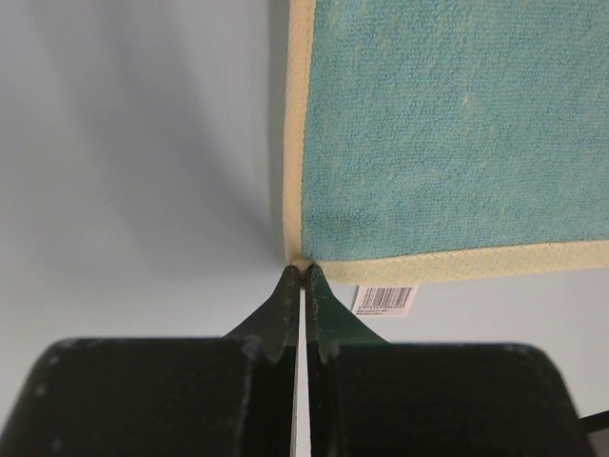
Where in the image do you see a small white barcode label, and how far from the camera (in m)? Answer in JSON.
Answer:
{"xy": [385, 299], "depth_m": 0.171}

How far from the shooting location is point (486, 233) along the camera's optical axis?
15.9 centimetres

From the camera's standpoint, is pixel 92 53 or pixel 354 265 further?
pixel 354 265

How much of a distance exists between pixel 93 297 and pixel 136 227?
0.035 m

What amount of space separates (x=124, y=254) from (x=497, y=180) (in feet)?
0.465

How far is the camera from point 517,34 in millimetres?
119

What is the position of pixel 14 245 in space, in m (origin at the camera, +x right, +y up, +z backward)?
(-0.099, -0.005, -0.124)

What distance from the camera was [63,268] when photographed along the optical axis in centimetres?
13.1

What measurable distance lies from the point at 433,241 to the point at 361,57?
79 mm

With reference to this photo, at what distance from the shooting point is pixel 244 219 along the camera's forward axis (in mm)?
135

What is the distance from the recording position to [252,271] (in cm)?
14.6

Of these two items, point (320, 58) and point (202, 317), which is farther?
point (202, 317)

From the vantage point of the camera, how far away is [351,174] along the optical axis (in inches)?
5.34

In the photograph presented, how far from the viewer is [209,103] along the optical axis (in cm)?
11.5

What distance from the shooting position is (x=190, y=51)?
107 mm

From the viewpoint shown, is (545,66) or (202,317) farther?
(202,317)

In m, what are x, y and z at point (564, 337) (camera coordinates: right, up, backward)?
(0.142, -0.060, -0.211)
